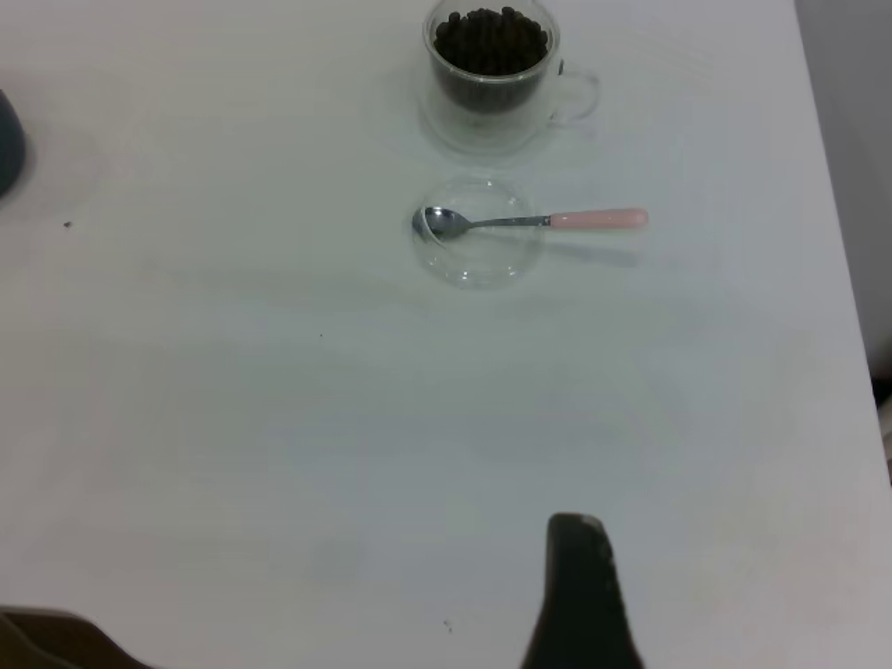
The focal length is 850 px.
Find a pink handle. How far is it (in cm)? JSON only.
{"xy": [608, 219], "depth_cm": 52.5}
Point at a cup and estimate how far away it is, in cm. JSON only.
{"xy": [478, 112], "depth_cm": 57.2}
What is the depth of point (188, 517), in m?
0.459
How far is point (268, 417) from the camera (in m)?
0.488
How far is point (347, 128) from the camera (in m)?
0.591
